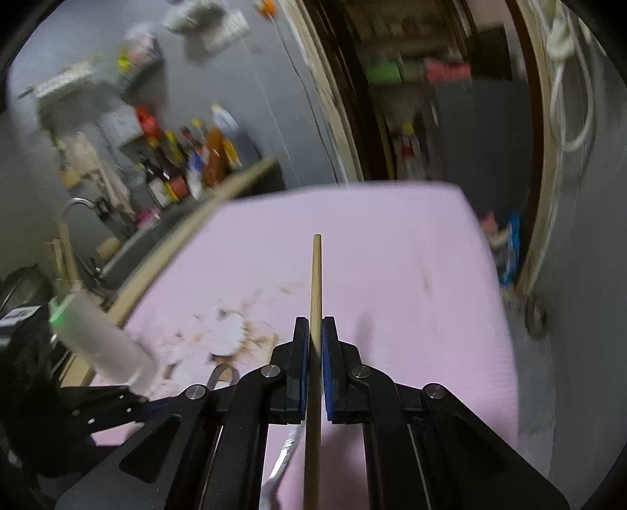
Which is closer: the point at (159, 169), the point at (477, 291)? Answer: point at (477, 291)
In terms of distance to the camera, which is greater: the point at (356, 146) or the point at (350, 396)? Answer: point at (356, 146)
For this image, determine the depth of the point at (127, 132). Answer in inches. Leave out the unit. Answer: 24.5
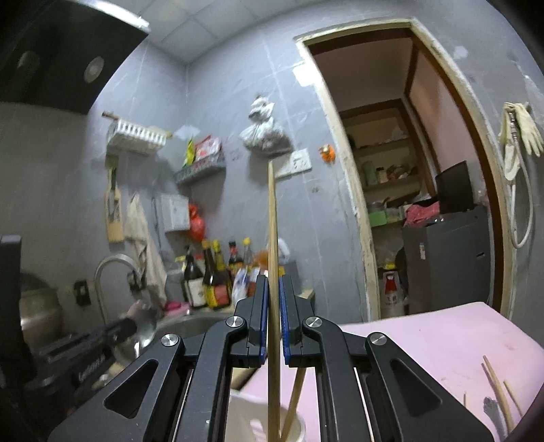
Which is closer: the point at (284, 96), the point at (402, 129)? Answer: point at (284, 96)
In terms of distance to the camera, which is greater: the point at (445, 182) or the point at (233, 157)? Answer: point at (445, 182)
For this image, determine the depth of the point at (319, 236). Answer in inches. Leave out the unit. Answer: 30.3
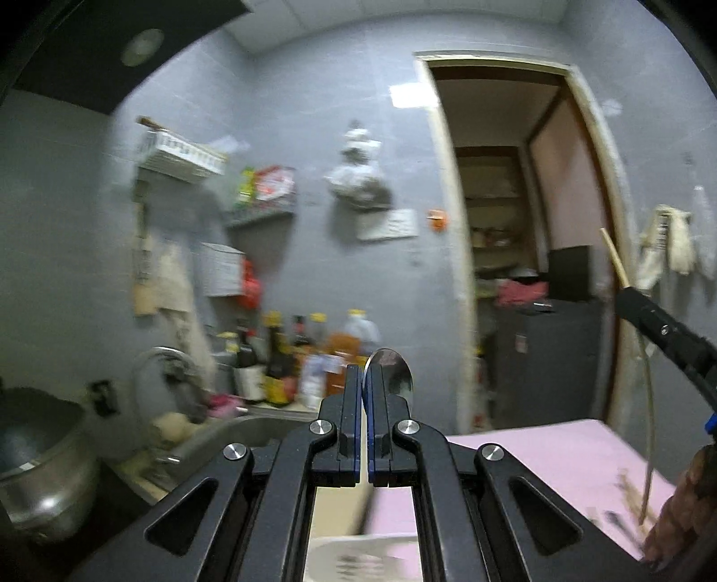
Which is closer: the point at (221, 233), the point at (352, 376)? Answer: point at (352, 376)
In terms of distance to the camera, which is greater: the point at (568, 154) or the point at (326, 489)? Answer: point at (568, 154)
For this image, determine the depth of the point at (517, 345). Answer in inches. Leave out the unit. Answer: 48.0
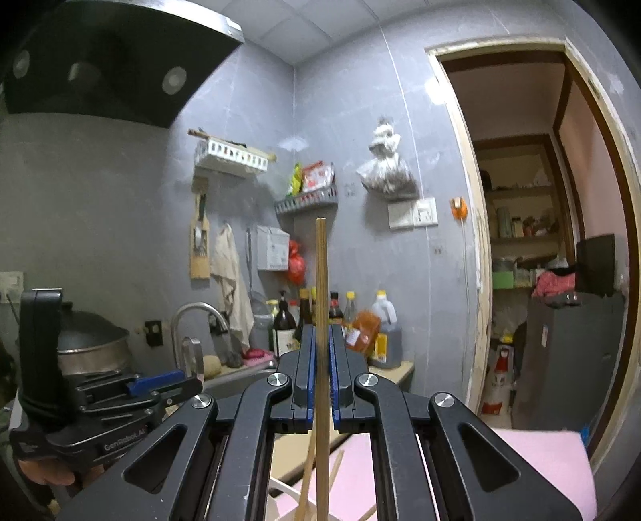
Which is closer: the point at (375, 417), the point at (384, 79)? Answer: point at (375, 417)
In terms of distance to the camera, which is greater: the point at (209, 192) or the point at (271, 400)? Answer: point at (209, 192)
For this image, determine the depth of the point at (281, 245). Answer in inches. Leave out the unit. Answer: 36.7
